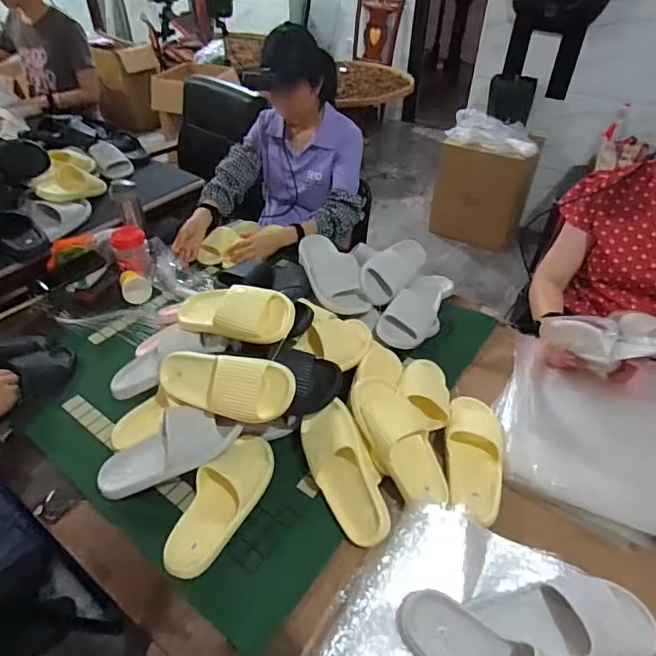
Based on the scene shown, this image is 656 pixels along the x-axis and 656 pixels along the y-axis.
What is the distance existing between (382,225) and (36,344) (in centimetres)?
183.4

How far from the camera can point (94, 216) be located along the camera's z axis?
1315mm

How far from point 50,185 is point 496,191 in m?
1.906

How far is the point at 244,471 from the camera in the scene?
2.527ft

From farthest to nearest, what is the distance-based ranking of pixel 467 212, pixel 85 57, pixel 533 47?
pixel 467 212
pixel 533 47
pixel 85 57

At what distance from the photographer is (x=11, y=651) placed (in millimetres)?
1150

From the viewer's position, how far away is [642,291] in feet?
3.507

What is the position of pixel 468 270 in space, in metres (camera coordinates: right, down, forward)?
(0.632, -0.260, 2.102)

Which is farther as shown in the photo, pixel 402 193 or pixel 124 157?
pixel 402 193

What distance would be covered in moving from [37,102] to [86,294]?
1.091 m

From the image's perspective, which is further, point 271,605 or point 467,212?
point 467,212

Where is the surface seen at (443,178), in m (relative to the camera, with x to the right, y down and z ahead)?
(0.575, -0.741, 2.317)

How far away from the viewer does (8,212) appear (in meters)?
1.242

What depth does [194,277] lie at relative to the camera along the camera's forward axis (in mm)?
1220

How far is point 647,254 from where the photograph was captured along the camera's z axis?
103.8 cm

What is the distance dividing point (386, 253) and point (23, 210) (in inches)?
37.74

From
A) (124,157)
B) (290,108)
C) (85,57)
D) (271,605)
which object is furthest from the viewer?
(85,57)

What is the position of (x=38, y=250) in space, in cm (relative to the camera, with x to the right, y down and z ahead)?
(-71.0, -19.0, 114.6)

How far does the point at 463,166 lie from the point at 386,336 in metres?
1.592

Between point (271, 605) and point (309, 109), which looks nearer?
point (271, 605)

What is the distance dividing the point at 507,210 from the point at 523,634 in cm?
207.5

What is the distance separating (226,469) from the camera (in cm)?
75.8

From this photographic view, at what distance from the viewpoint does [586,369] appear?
0.982 meters
